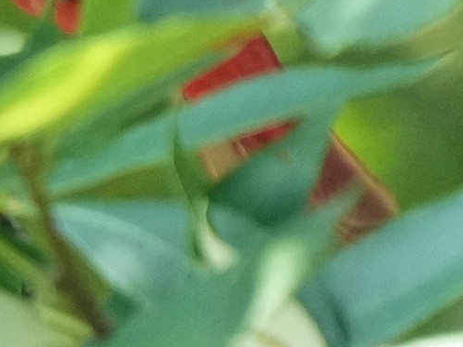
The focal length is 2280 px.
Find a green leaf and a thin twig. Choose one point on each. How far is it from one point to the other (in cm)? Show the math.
Green leaf: pixel (231, 118), depth ≈ 45.8 cm
Thin twig: pixel (60, 242), depth ≈ 46.4 cm
Gap in the image plane ≈ 4.3 cm
Depth gap = 46.4 - 45.8 = 0.6 cm
Straight-line distance = sqrt(gap in the image plane^2 + depth gap^2) = sqrt(4.3^2 + 0.6^2) = 4.3 cm
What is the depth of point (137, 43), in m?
0.416
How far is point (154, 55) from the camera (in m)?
0.420
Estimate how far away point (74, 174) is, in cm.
45.7
